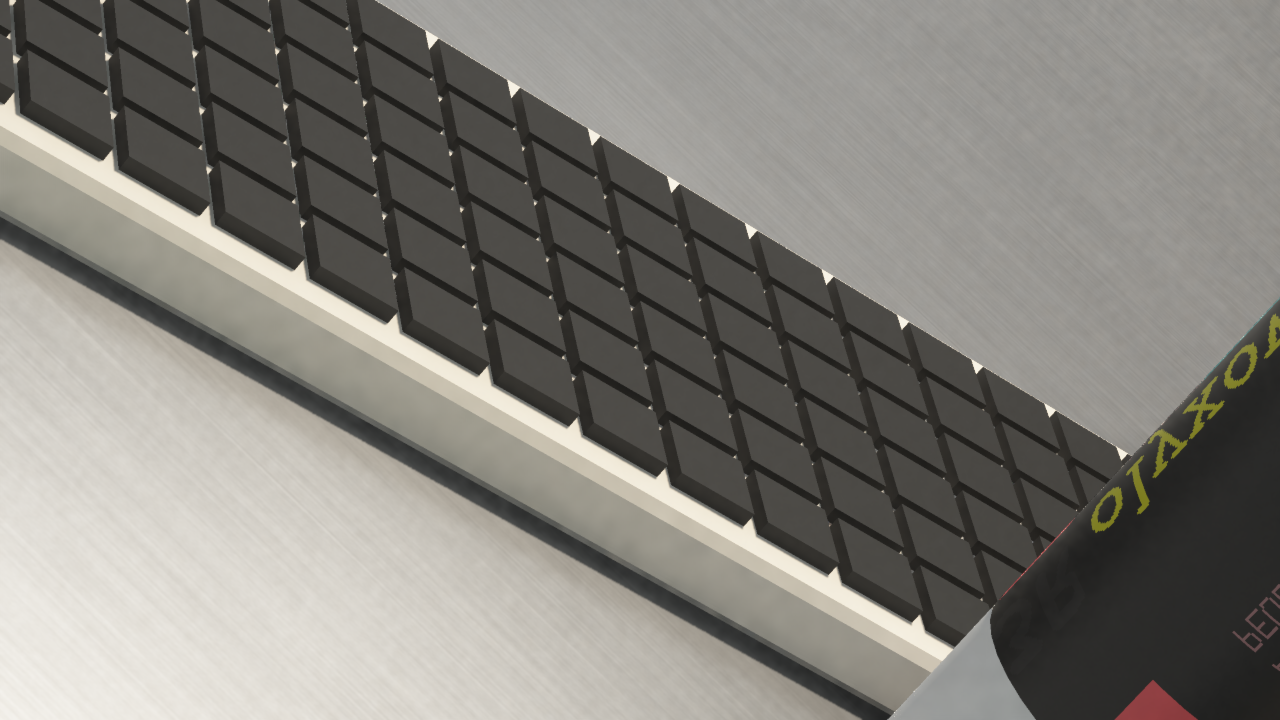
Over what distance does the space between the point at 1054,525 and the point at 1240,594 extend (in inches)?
6.12

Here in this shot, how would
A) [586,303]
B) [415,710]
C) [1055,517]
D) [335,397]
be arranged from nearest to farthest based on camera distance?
1. [415,710]
2. [335,397]
3. [586,303]
4. [1055,517]

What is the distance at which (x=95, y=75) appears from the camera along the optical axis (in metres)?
0.860

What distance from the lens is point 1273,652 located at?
83.5 centimetres

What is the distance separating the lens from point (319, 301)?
859 mm

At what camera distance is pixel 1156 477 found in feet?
2.781

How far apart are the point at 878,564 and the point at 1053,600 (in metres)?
0.069

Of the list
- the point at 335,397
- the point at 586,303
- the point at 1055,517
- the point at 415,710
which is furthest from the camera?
the point at 1055,517

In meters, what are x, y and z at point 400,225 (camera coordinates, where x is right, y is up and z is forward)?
(-0.041, 0.023, 0.895)

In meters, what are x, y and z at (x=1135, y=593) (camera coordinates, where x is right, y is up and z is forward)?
(0.079, -0.037, 0.843)

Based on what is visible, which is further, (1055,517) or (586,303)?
(1055,517)

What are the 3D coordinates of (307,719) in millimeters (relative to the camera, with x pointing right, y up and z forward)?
(-49, -53, 782)

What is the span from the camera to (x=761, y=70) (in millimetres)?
1124

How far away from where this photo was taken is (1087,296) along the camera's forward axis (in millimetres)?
1152

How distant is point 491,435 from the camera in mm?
873

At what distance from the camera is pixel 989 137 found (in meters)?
1.190

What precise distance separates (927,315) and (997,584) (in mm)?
140

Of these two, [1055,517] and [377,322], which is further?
[1055,517]

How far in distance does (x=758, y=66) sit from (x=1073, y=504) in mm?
161

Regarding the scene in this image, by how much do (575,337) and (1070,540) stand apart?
0.100 m

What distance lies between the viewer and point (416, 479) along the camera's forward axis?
2.844 ft

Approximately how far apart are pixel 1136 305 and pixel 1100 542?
1.055ft

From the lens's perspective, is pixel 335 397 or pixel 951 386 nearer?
pixel 335 397
